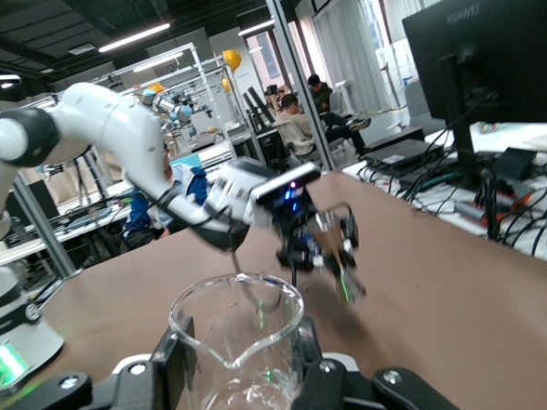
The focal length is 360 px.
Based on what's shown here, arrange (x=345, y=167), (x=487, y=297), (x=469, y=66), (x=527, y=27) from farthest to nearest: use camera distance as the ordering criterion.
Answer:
(x=345, y=167) → (x=469, y=66) → (x=527, y=27) → (x=487, y=297)

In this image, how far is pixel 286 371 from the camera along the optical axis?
5.40 inches

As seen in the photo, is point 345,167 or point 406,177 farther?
point 345,167

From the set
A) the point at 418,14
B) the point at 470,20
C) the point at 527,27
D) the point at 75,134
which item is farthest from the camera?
the point at 418,14

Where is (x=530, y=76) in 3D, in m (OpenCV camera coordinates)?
(0.529, -0.264, 0.740)

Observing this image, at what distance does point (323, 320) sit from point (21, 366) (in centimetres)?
67.2

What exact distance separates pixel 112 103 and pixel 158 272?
25.29 inches

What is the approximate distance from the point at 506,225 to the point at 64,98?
87.3cm

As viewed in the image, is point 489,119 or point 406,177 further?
point 406,177

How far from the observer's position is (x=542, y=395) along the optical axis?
384 mm

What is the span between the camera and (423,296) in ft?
1.948

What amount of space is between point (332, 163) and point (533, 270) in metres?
1.034

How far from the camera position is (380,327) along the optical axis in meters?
0.563

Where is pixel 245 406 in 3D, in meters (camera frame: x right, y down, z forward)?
(-0.010, 0.075, 0.133)

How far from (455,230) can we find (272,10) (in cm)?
104.2

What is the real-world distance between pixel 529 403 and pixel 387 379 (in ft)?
1.290

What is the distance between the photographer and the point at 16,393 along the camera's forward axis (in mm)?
749

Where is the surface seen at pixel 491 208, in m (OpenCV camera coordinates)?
(0.419, 0.007, 0.693)

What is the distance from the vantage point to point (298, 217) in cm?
50.5

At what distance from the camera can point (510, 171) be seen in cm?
85.0

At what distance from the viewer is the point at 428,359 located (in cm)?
47.6

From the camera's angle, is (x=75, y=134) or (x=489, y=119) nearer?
(x=75, y=134)

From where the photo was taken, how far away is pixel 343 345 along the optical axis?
1.816 feet
